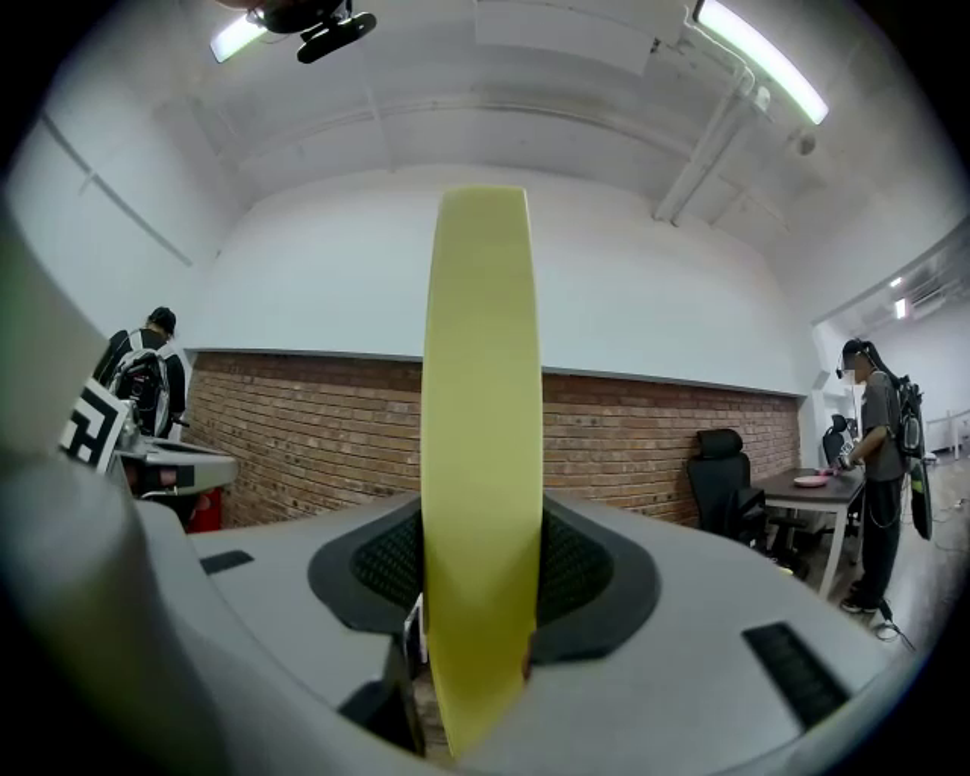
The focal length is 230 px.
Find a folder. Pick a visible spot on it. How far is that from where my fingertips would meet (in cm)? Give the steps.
Where the fingertips would meet: pixel (471, 490), depth ≈ 10.7 cm
Folder: pixel (482, 378), depth ≈ 9.5 cm
Forward = object depth − fingertip depth = 9.5 − 10.7 = -1.2 cm
Right of the fingertips ≈ 0.6 cm
Down from the fingertips ≈ -5.5 cm
Total distance = √(forward² + right² + down²) = √((-1.2)² + 0.6² + (-5.5)²) = 5.7 cm
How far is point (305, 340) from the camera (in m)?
1.005
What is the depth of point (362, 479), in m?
0.982
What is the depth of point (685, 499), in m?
0.981
